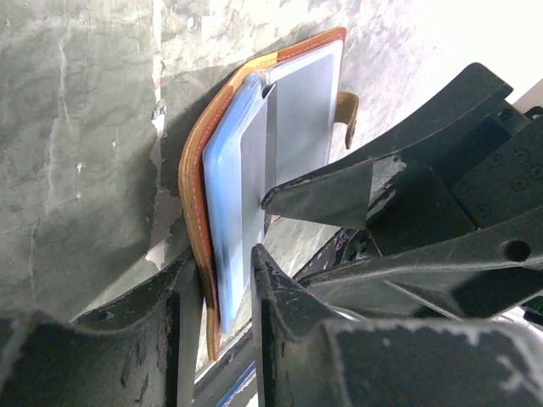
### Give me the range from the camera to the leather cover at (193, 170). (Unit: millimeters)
120 mm

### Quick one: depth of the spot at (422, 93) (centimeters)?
54.4 cm

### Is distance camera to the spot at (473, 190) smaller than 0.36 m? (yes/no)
yes

